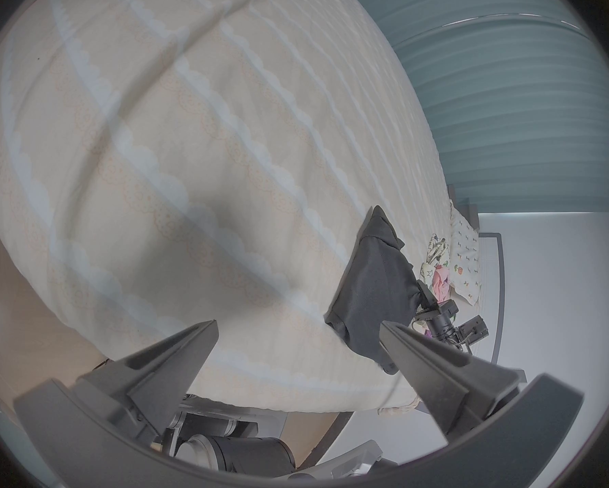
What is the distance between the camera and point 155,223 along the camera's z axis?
92 millimetres

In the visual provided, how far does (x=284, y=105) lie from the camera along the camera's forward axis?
0.156 m

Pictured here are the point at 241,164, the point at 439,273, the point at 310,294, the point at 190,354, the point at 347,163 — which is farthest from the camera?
the point at 439,273

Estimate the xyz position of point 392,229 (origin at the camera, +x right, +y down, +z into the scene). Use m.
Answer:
(0.137, -0.022, 0.260)

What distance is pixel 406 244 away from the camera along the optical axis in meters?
0.387

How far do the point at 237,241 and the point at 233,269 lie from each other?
22mm

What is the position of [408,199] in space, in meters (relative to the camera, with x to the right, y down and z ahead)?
(0.258, -0.109, 0.398)

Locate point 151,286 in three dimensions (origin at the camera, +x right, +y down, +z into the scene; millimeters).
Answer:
(-100, 28, 90)

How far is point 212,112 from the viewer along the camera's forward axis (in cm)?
11.1

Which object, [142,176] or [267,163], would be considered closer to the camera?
[142,176]

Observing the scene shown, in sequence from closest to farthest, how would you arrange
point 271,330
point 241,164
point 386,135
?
point 241,164 → point 271,330 → point 386,135

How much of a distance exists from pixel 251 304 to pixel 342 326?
0.372 feet

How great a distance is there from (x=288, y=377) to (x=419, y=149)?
2.483 ft

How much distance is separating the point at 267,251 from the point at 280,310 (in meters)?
0.057

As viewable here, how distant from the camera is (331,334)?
208 mm

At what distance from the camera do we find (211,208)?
11.8 cm

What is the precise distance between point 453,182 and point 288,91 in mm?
1935

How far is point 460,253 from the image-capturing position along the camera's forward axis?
98.6cm

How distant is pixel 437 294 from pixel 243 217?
648mm

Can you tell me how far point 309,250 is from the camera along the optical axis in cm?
18.2

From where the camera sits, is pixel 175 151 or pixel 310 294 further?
pixel 310 294

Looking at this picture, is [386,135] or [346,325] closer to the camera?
[346,325]

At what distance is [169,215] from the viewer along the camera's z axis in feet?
0.323
